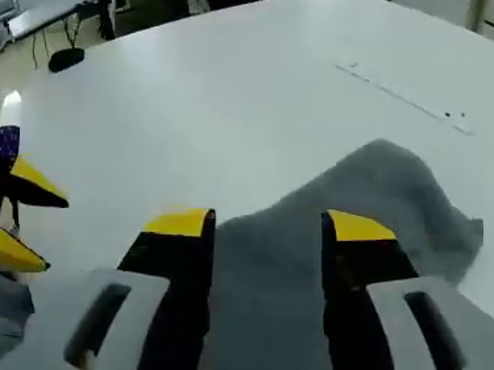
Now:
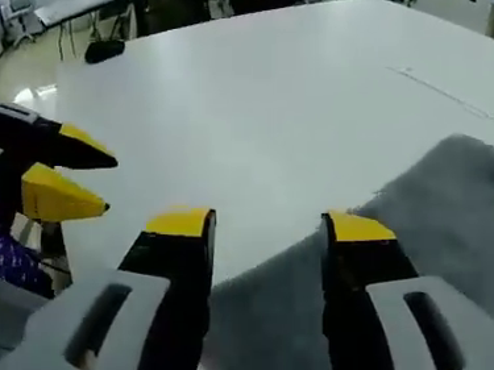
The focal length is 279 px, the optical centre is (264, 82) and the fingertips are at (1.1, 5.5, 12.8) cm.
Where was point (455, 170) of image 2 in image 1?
[371, 179]
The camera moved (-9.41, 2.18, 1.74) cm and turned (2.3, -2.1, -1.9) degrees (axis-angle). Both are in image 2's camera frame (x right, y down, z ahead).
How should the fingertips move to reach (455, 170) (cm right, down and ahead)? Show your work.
In image 1: (371, 179)
Lens distortion: too large to triangulate
Depth by eye ≈ 26.1 cm
Right of the camera ≈ 22.5 cm
Down from the camera ≈ 10.4 cm
Offset = (right, down, depth) − fingertips = (22.5, 10.4, 26.1) − (1.1, 5.5, 12.8) = (21.4, 4.9, 13.3) cm
Between the fingers? no
